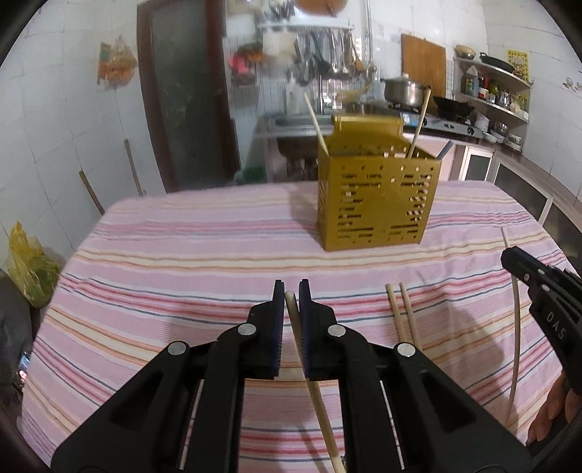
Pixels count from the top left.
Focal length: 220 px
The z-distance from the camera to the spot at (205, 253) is 29.8 cm.
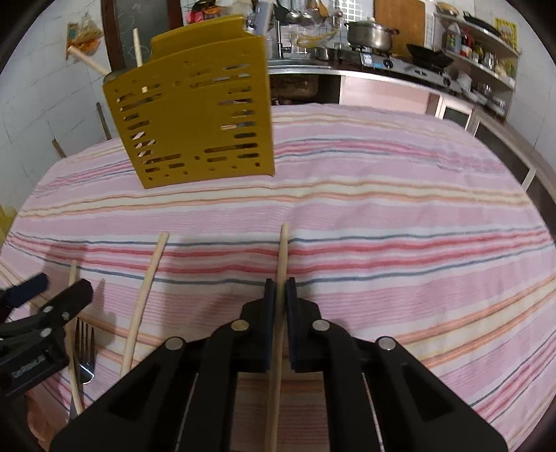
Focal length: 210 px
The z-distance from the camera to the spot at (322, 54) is 95.5 cm.
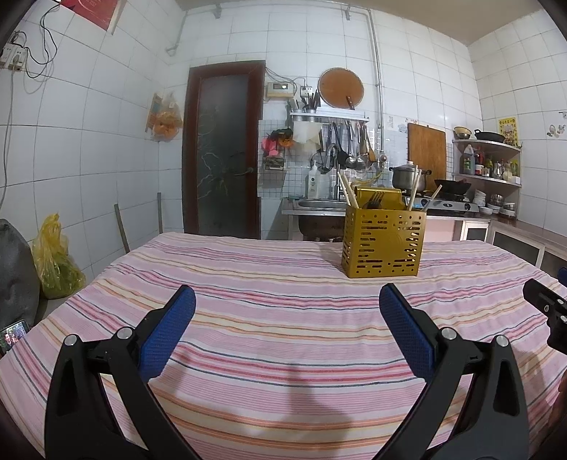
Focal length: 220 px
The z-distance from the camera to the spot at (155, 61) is 121.5 cm.
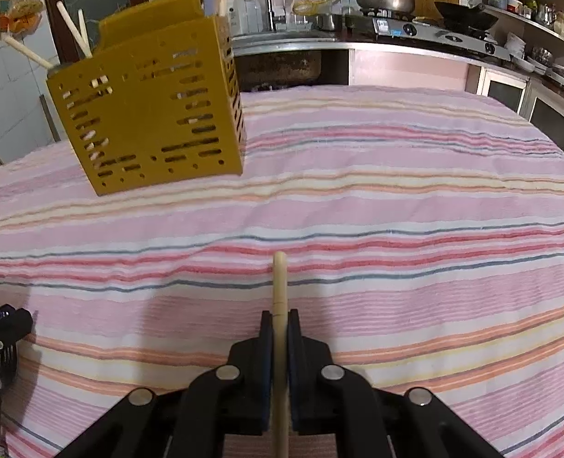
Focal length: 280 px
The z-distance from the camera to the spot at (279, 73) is 91.7 cm.
